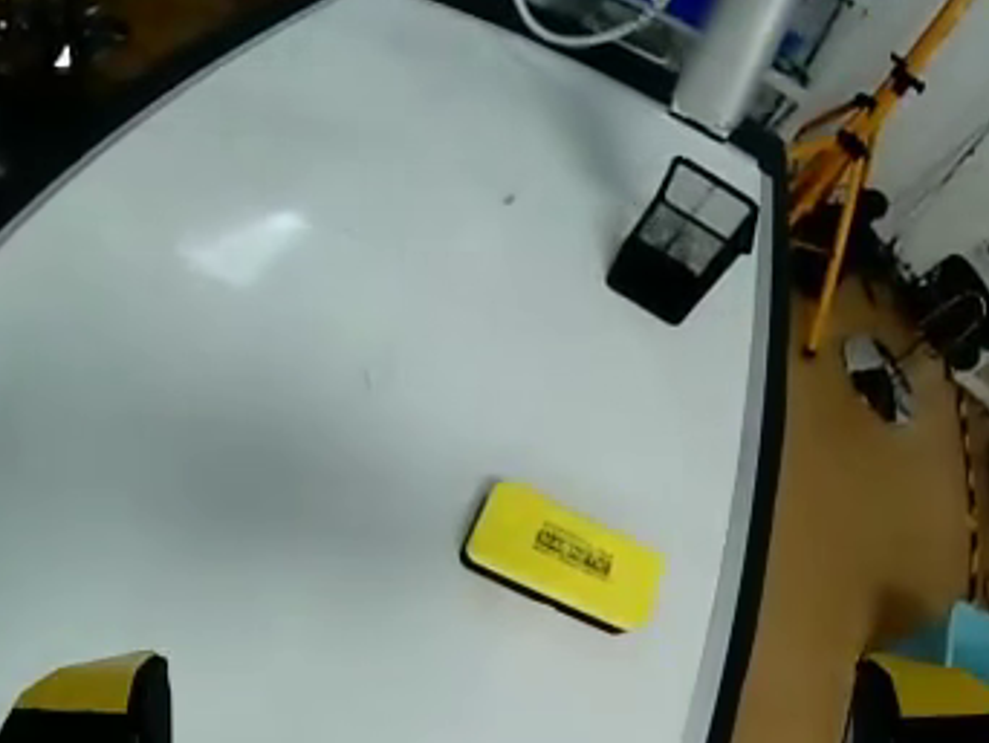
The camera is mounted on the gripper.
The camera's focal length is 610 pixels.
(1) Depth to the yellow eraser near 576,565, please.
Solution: I'd estimate 12.7 inches.
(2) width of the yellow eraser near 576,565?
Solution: It's about 1.9 inches across.
